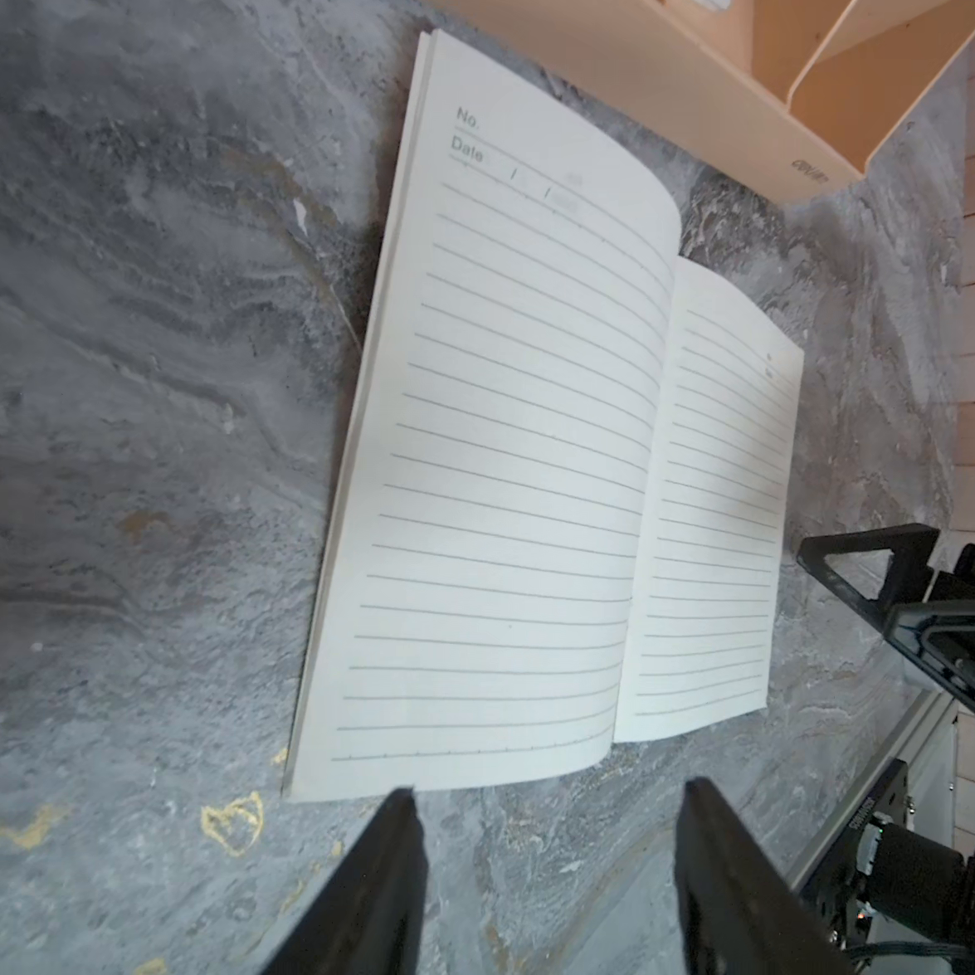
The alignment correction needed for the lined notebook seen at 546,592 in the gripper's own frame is 2 millimetres left and 37 millimetres down.
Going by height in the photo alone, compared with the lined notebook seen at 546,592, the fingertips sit lower.
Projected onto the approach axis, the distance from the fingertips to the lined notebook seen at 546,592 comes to 105 millimetres.
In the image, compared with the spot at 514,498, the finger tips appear lower.
